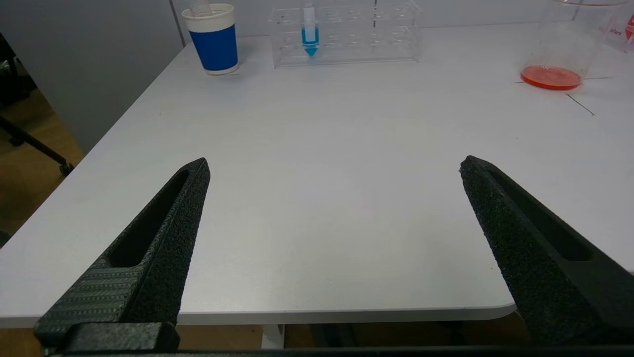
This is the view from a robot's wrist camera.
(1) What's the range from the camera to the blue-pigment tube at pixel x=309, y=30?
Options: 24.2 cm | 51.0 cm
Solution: 51.0 cm
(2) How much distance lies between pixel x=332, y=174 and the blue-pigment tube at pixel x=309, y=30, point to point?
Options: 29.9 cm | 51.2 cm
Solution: 29.9 cm
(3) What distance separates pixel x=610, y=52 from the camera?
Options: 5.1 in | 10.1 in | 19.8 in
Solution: 19.8 in
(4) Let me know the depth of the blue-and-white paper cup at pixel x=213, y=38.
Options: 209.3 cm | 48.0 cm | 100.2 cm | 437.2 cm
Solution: 48.0 cm
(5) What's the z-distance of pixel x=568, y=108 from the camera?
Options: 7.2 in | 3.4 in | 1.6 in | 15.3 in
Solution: 15.3 in
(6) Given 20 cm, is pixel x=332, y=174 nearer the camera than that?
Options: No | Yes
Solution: No
